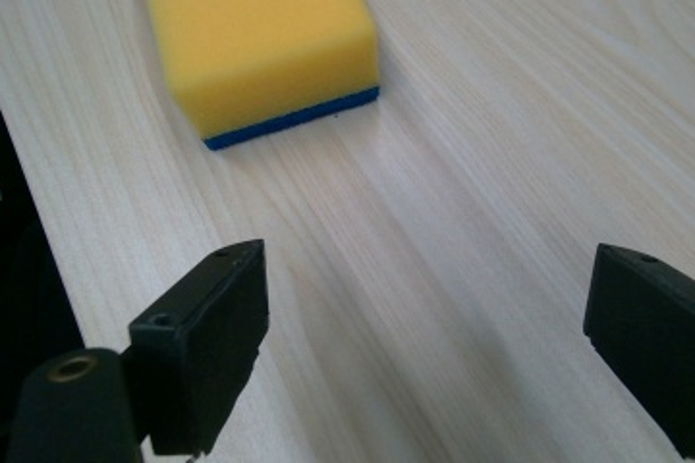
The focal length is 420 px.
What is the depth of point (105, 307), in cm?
13.7
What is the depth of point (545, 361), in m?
0.128
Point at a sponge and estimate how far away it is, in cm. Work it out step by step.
Location: (271, 60)
Endpoints: (165, 75), (377, 75)
Span in the image = 377 - 165 = 212 px
Real span ≈ 7.0 cm
Depth = focal length × real span / span in the image = 420 × 7.0 / 212 = 13.9 cm
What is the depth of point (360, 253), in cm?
14.3
